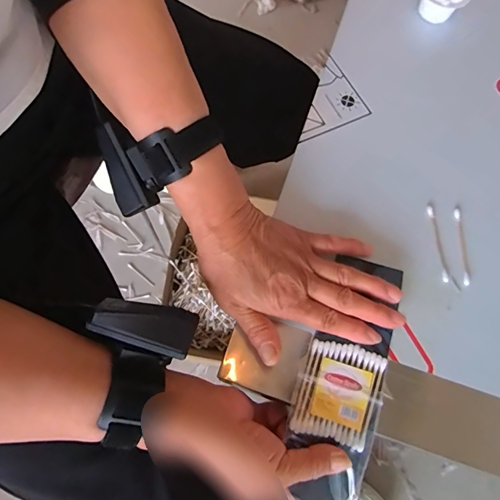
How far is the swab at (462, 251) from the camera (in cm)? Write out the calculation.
Opposite edges: (457, 205), (467, 286)
Actual size ≈ 7.3 cm
Size in the image = sqrt((467 - 457)^2 + (286 - 205)^2) = 82 px
Focal length ≈ 410 px
Depth = focal length * actual size / size in the image = 410 * 7.3 / 82 = 36.5 cm
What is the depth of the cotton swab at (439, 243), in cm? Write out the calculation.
Opposite edges: (428, 202), (447, 283)
Actual size ≈ 7.3 cm
Size in the image = sqrt((447 - 428)^2 + (283 - 202)^2) = 83 px
Depth = focal length * actual size / size in the image = 410 * 7.3 / 83 = 36.1 cm
